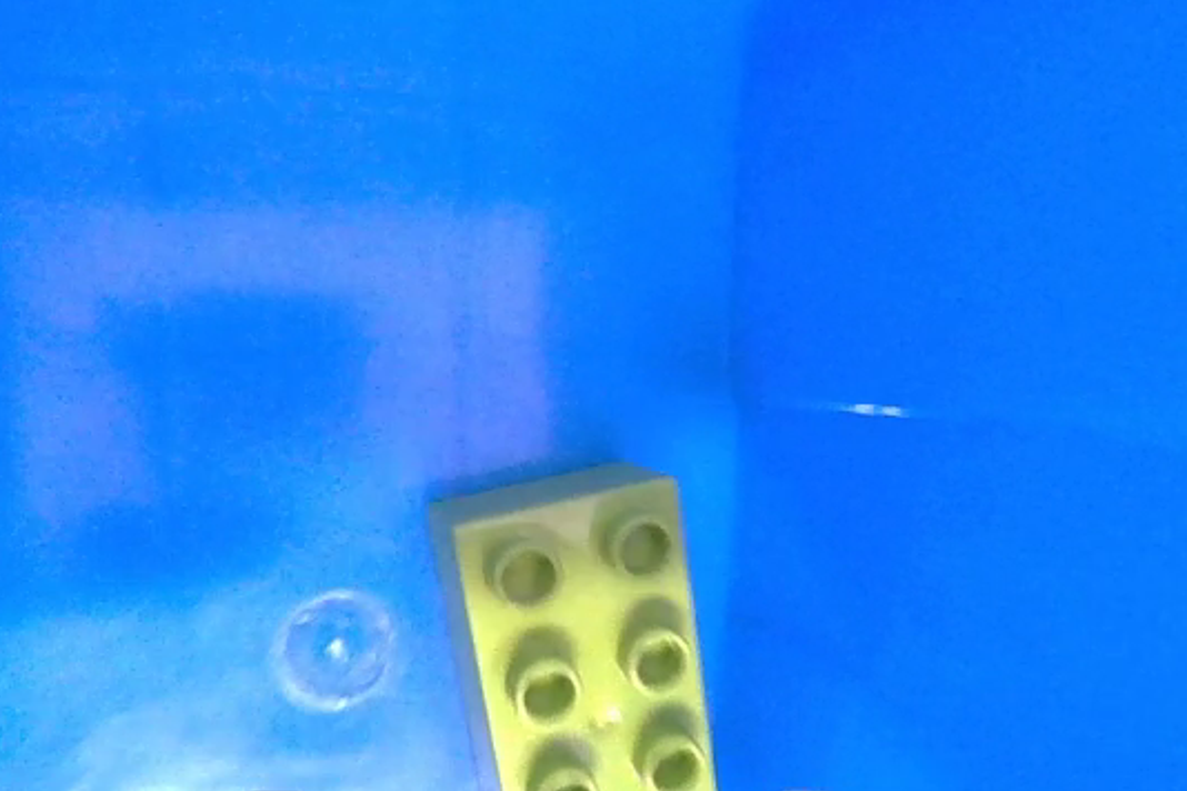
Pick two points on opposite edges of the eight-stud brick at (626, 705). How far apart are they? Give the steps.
Real span ≈ 3.1 cm
Edge pixels: (488, 729), (703, 693)
Span in the image = √((703 − 488)² + (729 − 693)²) = 218 px
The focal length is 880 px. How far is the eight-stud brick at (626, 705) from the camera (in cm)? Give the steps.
Distance = focal length × real span / span in the image = 880 × 3.1 / 218 = 12.5 cm
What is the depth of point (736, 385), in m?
0.136
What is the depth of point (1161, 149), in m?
0.073
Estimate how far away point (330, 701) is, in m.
0.128
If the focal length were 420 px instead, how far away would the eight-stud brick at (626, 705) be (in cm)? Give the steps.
Distance = focal length × real span / span in the image = 420 × 3.1 / 218 = 6.0 cm
